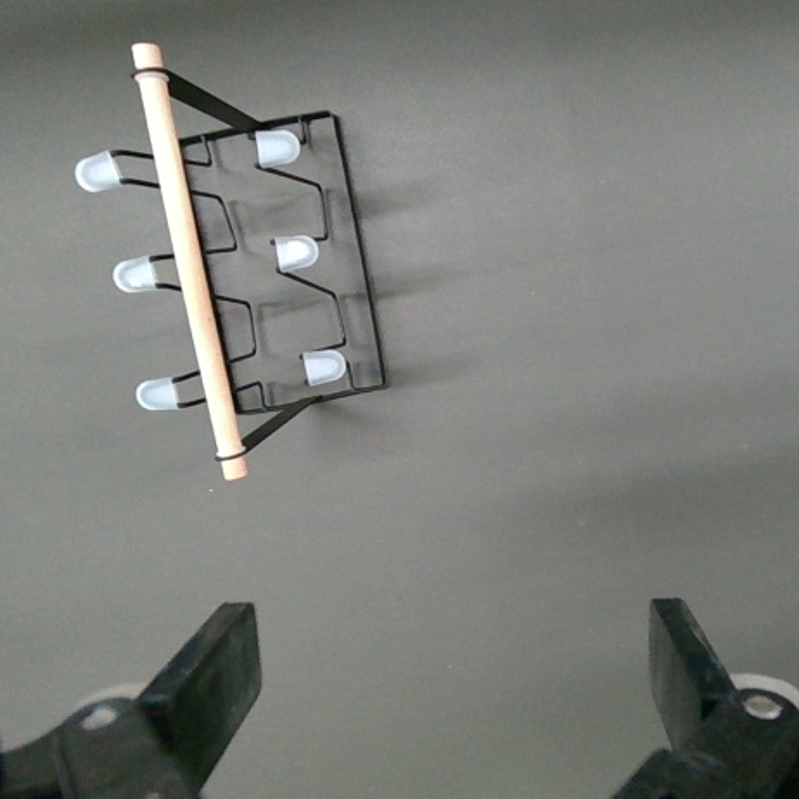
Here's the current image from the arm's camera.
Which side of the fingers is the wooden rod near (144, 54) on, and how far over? 182 mm left
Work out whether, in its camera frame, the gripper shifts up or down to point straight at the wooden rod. up
